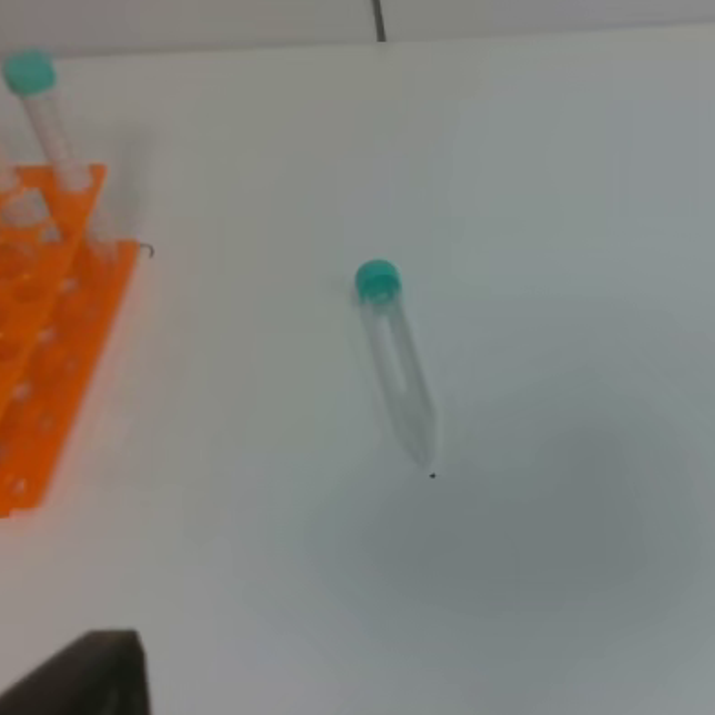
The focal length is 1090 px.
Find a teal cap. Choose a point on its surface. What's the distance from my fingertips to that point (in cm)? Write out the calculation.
Where the fingertips would meet: pixel (528, 708), depth ≈ 12.0 cm
Teal cap: pixel (30, 73), depth ≈ 48.6 cm
Forward = object depth - fingertip depth = 48.6 - 12.0 = 36.6 cm
Right of the fingertips ≈ -20.4 cm
Down from the fingertips ≈ -18.5 cm
Straight-line distance = √(forward² + right² + down²) = √(36.6² + (-20.4)² + (-18.5)²) = 45.8 cm
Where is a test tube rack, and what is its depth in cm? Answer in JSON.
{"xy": [10, 306], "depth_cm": 47.5}
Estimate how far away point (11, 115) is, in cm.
66.3
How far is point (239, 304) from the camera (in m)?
0.55
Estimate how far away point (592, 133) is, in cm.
61.6
